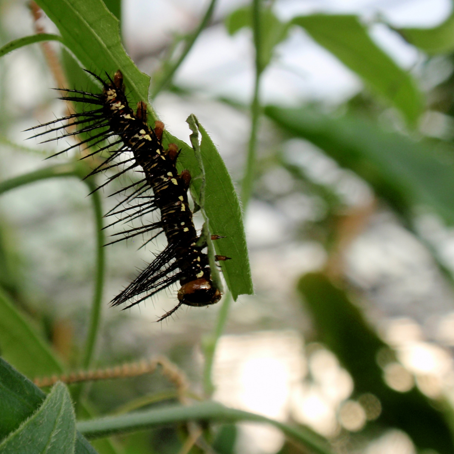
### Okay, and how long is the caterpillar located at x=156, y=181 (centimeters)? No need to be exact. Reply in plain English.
It comes to about 2cm.

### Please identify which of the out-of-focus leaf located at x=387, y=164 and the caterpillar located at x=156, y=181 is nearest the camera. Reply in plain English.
The caterpillar is nearer the lens.

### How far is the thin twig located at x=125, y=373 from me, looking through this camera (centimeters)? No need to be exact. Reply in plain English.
About 6cm from the camera.

